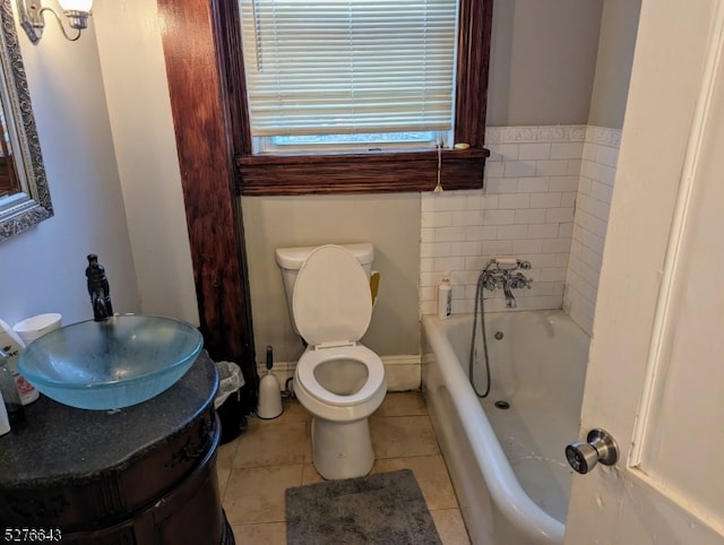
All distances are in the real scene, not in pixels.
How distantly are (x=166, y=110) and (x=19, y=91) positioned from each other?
659 mm

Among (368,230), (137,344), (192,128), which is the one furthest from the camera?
(368,230)

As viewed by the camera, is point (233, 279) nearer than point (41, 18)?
No

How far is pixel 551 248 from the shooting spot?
2482 mm

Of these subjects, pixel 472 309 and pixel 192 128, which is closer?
pixel 192 128

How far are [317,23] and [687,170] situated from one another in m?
1.88

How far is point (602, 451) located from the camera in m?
0.77

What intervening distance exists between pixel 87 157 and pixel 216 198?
48 centimetres

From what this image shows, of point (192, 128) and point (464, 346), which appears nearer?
point (192, 128)

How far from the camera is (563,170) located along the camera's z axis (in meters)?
2.35

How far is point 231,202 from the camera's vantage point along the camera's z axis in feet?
7.00

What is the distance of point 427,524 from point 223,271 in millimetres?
1283

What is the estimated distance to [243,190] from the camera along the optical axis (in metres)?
2.27

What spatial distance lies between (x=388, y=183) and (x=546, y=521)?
147 centimetres

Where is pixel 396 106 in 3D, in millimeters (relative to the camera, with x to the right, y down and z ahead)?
(154, -738, 2289)

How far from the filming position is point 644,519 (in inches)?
28.5

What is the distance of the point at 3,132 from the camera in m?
1.33

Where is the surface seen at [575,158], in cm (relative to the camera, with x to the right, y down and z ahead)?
(97, -52, 234)

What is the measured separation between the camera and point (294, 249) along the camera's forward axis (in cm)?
230

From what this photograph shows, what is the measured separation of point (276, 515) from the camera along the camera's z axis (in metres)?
1.93

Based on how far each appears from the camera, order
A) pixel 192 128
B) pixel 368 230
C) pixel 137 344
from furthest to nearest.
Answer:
pixel 368 230
pixel 192 128
pixel 137 344

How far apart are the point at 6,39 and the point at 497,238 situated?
1.97 metres

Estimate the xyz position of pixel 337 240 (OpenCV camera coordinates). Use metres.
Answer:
(-0.11, -0.15, 2.39)
